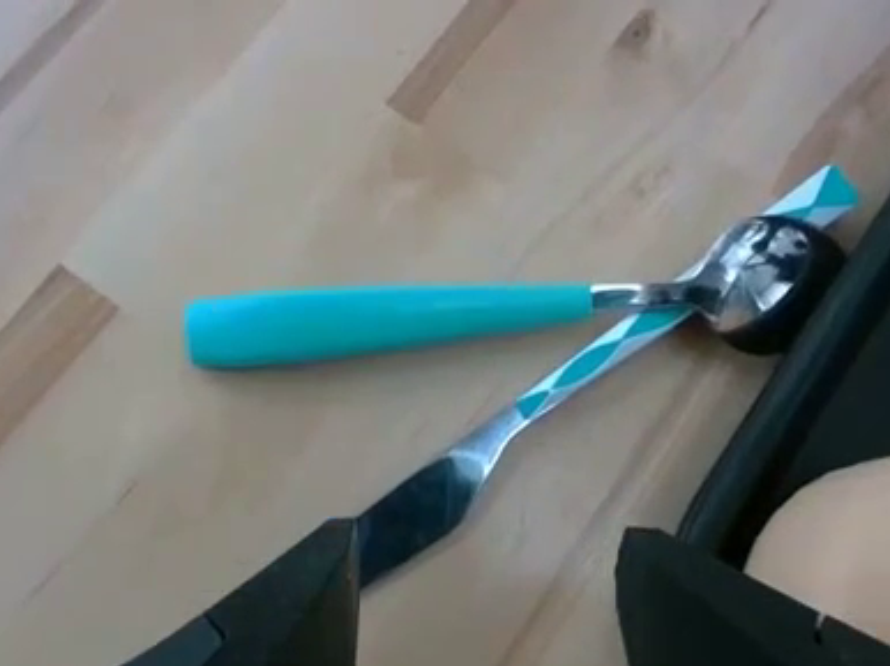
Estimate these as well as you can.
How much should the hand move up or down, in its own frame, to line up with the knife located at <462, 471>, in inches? down: 1 in
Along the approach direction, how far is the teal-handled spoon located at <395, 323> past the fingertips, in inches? 4 in
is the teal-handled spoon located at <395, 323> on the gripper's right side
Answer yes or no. no
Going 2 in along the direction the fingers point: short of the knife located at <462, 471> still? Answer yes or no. yes
